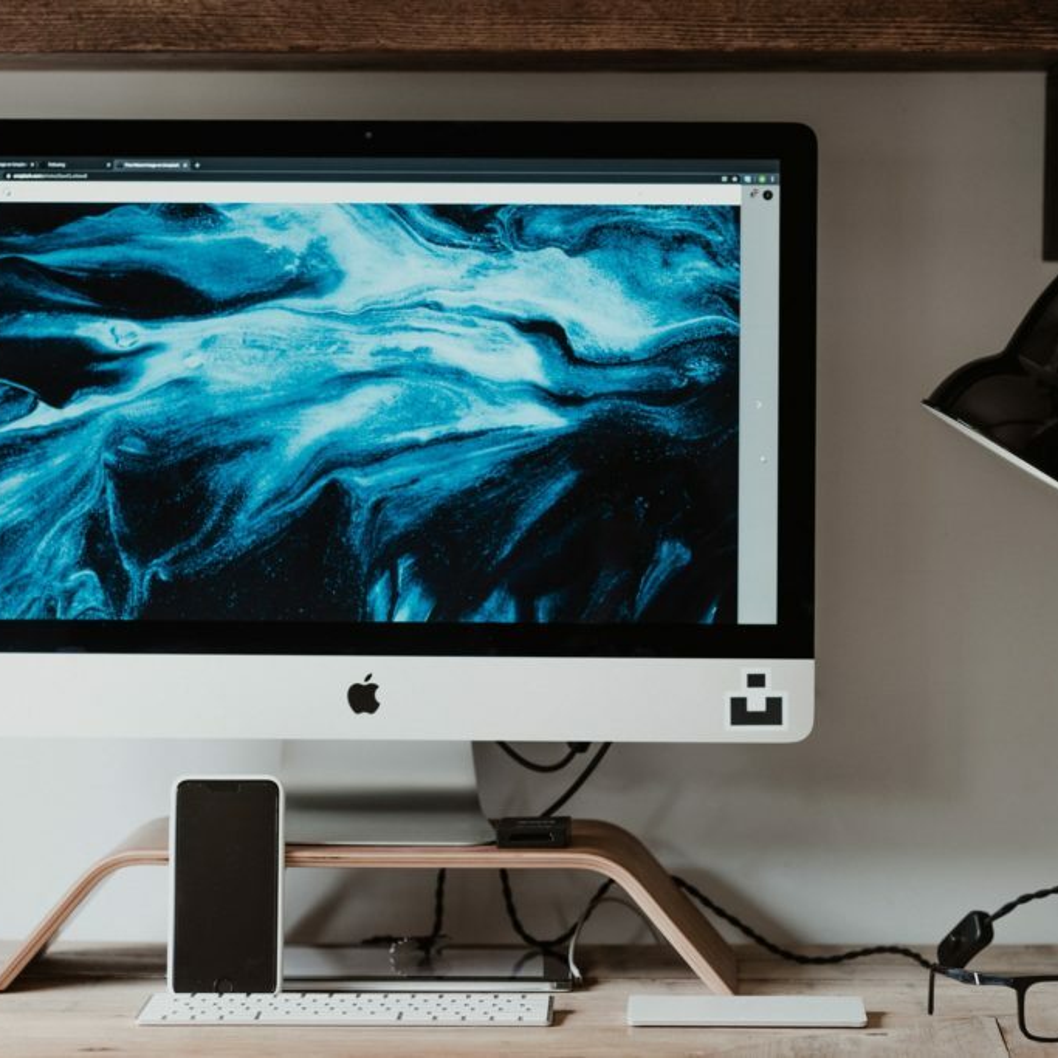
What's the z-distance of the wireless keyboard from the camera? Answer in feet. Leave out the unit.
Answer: 5.0
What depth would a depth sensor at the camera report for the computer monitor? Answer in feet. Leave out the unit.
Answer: 5.2
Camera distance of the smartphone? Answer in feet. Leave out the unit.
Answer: 5.1
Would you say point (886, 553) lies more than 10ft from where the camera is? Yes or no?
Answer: No
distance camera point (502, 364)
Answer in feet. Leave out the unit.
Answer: 5.2
